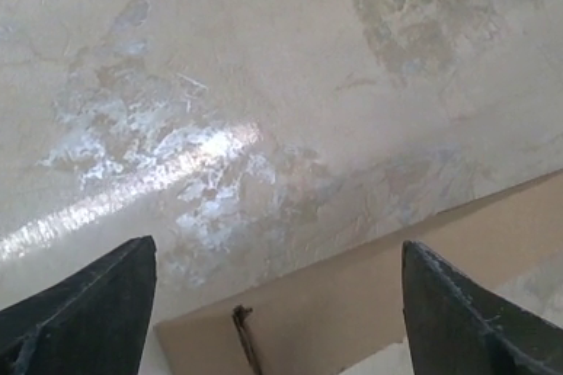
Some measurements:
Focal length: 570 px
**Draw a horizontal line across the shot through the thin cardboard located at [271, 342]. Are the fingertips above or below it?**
above

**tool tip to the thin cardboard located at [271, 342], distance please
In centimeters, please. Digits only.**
4.5

